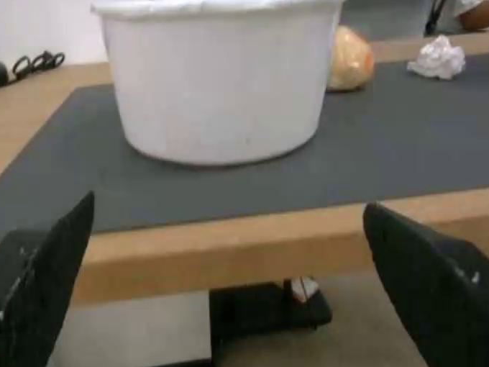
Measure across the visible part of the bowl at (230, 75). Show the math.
Actual size: about 17.7 cm
Opposite edges: (112, 75), (327, 76)
Size in pixels = sqrt((327 - 112)^2 + (76 - 75)^2) = 215 px
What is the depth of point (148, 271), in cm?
21.1
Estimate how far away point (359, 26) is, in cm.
296.2
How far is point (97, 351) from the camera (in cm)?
106.7
